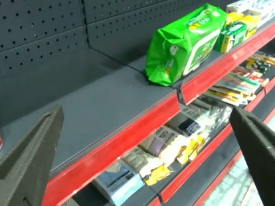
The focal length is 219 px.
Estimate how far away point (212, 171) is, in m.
1.235
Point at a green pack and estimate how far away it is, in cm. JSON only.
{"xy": [185, 43], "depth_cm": 37.3}
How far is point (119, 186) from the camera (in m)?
0.706
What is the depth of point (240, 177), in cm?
134.9
